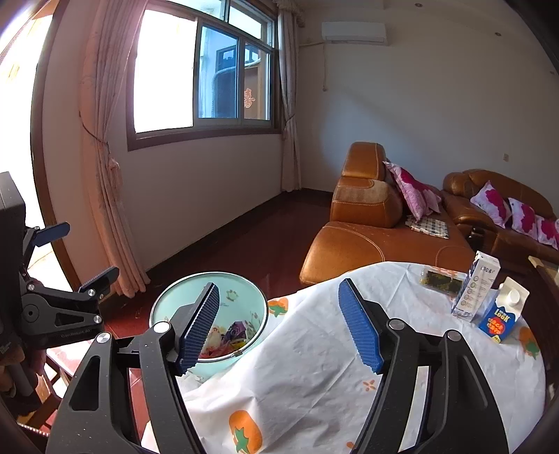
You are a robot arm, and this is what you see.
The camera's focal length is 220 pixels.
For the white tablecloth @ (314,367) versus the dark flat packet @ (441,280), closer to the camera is the white tablecloth.
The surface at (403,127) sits 2.04 metres from the camera.
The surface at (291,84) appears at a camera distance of 2.12 metres.
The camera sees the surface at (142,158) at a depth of 1.02 metres.
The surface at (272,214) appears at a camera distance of 2.41 metres.
